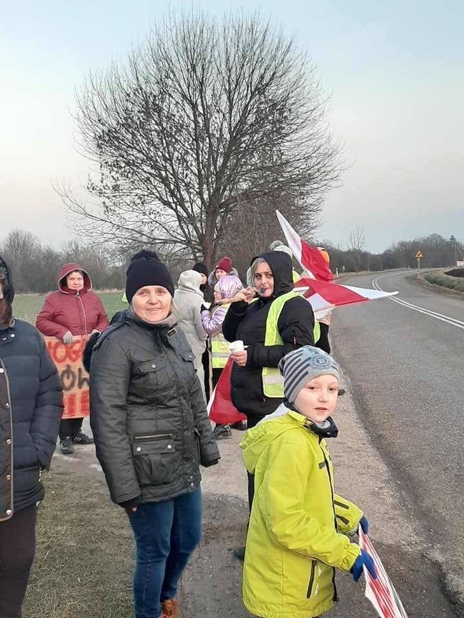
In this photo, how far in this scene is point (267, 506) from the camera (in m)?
2.10

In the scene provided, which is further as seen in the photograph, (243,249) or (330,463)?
(243,249)

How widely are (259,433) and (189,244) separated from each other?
18247 millimetres

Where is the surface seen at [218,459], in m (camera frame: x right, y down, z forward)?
(-0.08, 0.82, 2.96)

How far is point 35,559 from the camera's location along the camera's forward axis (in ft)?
11.2

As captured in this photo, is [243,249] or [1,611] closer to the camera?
[1,611]

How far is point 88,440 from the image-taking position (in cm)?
603

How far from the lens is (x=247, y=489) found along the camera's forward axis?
459cm

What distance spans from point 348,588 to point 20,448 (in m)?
2.00

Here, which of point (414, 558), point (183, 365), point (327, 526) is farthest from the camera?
point (414, 558)

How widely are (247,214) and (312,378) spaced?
17153mm

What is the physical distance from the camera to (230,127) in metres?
19.6

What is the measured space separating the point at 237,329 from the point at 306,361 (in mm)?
1380

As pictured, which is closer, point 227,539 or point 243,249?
point 227,539

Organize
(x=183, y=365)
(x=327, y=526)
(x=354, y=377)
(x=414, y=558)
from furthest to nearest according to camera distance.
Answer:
(x=354, y=377), (x=414, y=558), (x=183, y=365), (x=327, y=526)

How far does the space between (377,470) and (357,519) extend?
260 centimetres

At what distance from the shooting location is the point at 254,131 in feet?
63.7

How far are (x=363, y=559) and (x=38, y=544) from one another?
2.45m

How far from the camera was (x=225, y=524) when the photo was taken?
12.8ft

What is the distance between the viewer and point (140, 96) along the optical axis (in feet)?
61.4

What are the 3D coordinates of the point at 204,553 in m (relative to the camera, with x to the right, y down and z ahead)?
(-0.18, 1.59, 3.50)

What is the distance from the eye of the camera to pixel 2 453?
231 cm

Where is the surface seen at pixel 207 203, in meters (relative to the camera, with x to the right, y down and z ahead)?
(-0.92, -3.92, 19.97)
